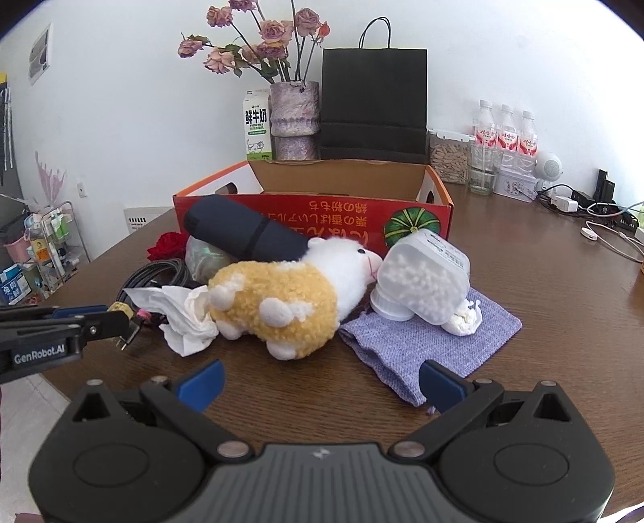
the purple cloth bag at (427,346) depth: 20.7 cm
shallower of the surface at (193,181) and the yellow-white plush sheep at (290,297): the yellow-white plush sheep at (290,297)
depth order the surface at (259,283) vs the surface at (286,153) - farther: the surface at (286,153)
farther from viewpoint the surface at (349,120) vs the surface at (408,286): the surface at (349,120)
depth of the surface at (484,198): 55.7 cm
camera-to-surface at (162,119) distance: 85.1 cm
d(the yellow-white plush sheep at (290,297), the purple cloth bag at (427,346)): 10.7 cm
